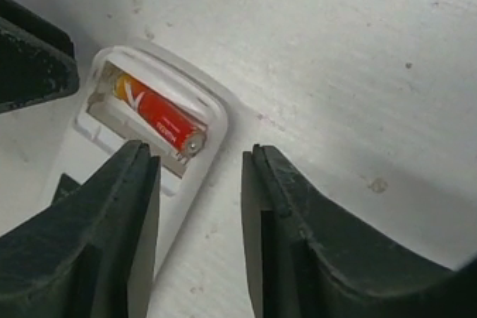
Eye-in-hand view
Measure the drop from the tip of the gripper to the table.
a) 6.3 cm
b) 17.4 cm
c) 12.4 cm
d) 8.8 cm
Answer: a
